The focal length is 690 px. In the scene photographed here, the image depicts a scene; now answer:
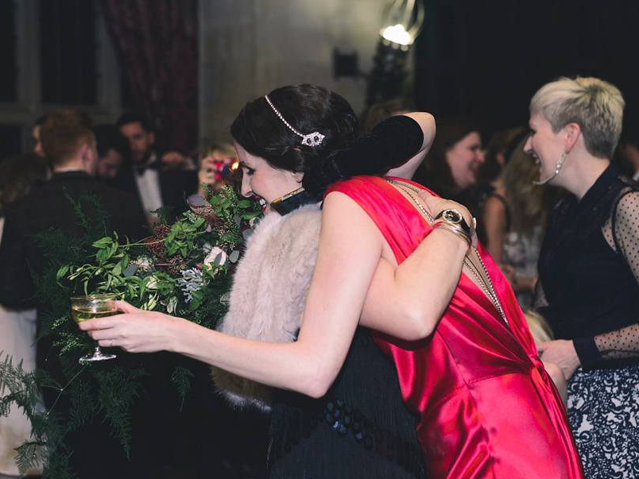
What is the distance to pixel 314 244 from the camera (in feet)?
4.36

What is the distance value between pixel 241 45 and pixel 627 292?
454cm

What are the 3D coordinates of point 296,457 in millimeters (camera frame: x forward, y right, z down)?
(1442, -48, 457)

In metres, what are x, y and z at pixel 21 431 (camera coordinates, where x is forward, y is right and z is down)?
(2.96, -1.30, 0.84)

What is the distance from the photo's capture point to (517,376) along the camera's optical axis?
4.53ft

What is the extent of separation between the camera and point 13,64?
577 cm

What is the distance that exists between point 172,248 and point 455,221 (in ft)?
2.27

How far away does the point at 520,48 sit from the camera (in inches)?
334

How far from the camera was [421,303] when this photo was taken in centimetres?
119

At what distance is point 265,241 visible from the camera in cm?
142

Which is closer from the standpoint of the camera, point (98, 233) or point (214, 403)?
point (98, 233)

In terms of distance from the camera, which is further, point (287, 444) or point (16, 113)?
point (16, 113)

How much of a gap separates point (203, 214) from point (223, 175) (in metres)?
0.56

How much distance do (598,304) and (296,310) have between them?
124cm

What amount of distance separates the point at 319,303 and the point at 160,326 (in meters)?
0.29

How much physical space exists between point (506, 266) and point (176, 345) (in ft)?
8.55

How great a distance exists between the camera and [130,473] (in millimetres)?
2870

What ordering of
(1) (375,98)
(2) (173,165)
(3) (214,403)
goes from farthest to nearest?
(1) (375,98) → (2) (173,165) → (3) (214,403)

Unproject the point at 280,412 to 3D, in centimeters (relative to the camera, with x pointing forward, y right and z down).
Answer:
(150, -9, 38)

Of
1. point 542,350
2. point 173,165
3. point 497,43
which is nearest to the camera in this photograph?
point 542,350

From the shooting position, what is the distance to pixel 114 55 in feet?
20.6

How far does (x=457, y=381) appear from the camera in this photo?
4.40 ft

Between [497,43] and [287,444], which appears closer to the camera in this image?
[287,444]
